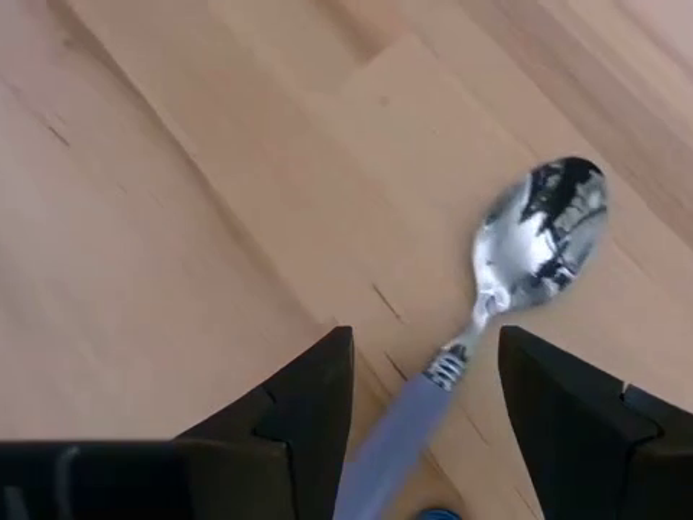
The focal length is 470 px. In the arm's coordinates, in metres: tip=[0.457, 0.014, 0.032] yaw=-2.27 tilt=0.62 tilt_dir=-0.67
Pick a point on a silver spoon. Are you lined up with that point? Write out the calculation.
Silver spoon: pixel (540, 243)
Spot straight below the gripper: (426, 354)
Offset right in the picture ≈ 0.033 m
Offset up in the picture ≈ 0.030 m
Picture right, in the arm's axes = (cos(yaw), sin(yaw)) = (cos(-2.27), sin(-2.27)) = (-0.644, -0.765)
Picture up, in the arm's axes = (-sin(yaw), cos(yaw)) = (0.765, -0.644)
Move = offset right · picture right + offset up · picture up = 0.033 · (-0.644, -0.765) + 0.030 · (0.765, -0.644) = (0.002, -0.045) m
Target = tip + move = (0.457, 0.014) + (0.002, -0.045) = (0.459, -0.031) m
Length of the move = √(0.002² + (-0.045)²) = 0.045 m
Lined up (within 0.02 m)? 0.045 ≥ 0.02, so no
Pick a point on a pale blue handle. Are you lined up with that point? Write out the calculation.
Pale blue handle: pixel (400, 426)
Spot straight below the gripper: (426, 354)
Offset right in the picture ≈ -0.008 m
Offset up in the picture ≈ -0.021 m
Picture right, in the arm's axes = (cos(yaw), sin(yaw)) = (cos(-2.27), sin(-2.27)) = (-0.644, -0.765)
Picture up, in the arm's axes = (-sin(yaw), cos(yaw)) = (0.765, -0.644)
Move = offset right · picture right + offset up · picture up = -0.008 · (-0.644, -0.765) + (-0.021) · (0.765, -0.644) = (-0.011, 0.020) m
Target = tip + move = (0.457, 0.014) + (-0.011, 0.020) = (0.446, 0.034) m
Length of the move = √((-0.011)² + 0.020²) = 0.023 m
Lined up (within 0.02 m)? 0.023 ≥ 0.02, so no
